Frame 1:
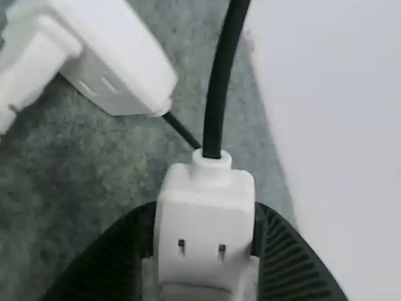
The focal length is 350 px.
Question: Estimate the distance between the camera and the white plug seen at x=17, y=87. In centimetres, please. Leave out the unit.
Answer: 9.8

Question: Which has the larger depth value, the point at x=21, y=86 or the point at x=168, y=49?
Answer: point at x=168, y=49

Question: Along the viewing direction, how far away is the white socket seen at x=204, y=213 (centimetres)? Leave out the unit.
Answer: 10.9

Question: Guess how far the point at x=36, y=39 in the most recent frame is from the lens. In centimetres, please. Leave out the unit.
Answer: 9.9

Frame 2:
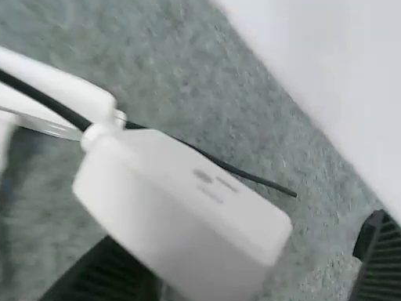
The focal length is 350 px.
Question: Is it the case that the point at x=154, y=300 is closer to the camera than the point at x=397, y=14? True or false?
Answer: true

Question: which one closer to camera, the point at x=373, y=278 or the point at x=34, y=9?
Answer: point at x=373, y=278

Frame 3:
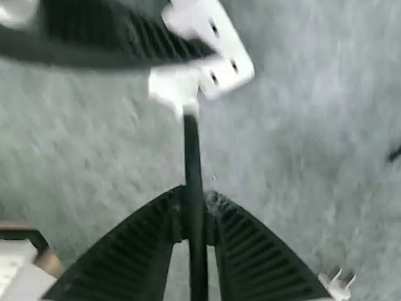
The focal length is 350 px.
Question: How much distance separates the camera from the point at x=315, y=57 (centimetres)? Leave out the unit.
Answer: 20.0

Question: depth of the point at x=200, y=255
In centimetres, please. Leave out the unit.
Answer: 11.5

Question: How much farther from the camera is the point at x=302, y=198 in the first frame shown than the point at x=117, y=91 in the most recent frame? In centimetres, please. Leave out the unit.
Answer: 9.3

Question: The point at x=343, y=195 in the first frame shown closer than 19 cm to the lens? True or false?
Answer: false

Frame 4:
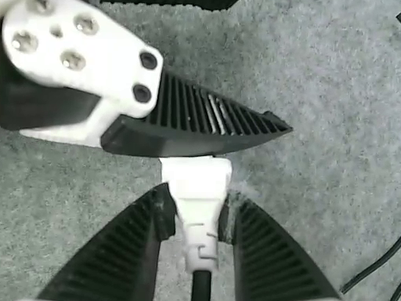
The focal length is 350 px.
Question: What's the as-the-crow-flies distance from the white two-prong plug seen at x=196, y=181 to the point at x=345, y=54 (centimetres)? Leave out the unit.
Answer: 17.4

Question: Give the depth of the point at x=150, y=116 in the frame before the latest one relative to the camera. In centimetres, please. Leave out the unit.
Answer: 20.8

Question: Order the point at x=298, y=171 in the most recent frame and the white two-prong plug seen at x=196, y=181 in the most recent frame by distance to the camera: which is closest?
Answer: white two-prong plug seen at x=196, y=181 in the most recent frame

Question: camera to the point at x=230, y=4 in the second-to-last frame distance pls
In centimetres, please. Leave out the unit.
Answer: 18.8

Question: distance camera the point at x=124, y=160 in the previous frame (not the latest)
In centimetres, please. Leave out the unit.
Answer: 21.7

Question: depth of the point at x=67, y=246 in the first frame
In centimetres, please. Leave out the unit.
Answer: 13.0

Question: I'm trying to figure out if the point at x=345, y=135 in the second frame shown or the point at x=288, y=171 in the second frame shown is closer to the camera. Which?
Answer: point at x=288, y=171 in the second frame shown

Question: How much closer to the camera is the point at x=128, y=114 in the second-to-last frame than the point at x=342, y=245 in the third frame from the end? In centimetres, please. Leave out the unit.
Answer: 5.0

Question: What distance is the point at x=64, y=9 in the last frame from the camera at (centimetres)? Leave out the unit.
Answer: 8.4

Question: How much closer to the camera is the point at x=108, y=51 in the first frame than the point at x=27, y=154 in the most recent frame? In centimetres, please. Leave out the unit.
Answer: 10.5

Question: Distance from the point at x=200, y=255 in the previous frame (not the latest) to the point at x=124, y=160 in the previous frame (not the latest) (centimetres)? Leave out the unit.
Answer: 11.5

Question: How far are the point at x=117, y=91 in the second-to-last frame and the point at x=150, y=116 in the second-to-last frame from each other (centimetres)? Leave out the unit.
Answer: 2.3

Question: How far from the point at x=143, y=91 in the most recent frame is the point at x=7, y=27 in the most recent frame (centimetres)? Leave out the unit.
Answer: 3.3

